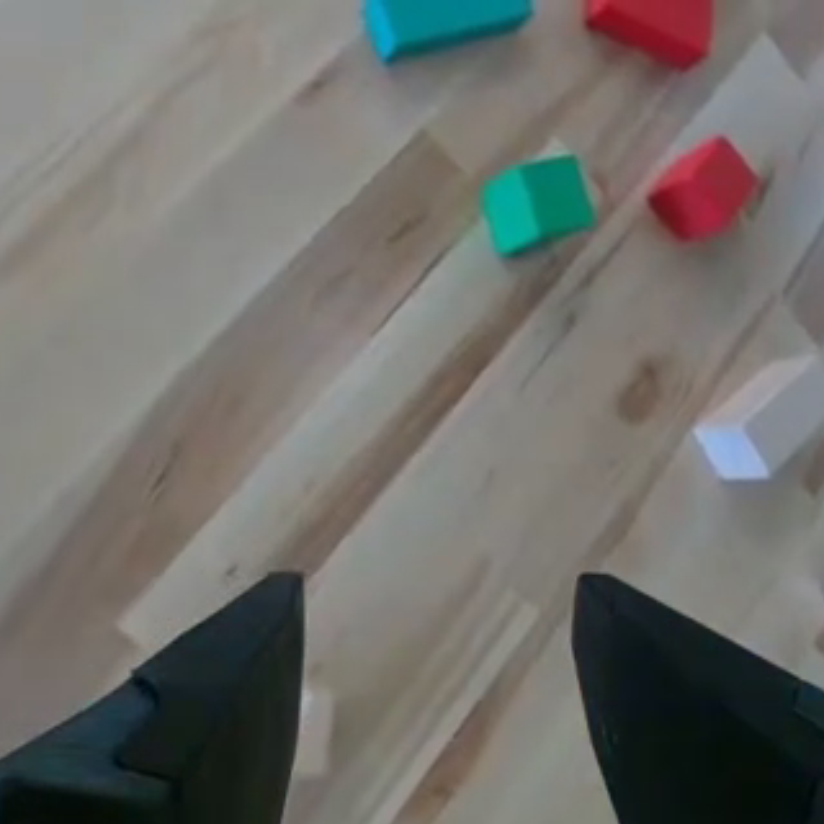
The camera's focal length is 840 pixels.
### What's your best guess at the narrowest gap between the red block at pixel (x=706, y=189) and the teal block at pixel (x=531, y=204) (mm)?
55

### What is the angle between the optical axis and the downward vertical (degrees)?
25

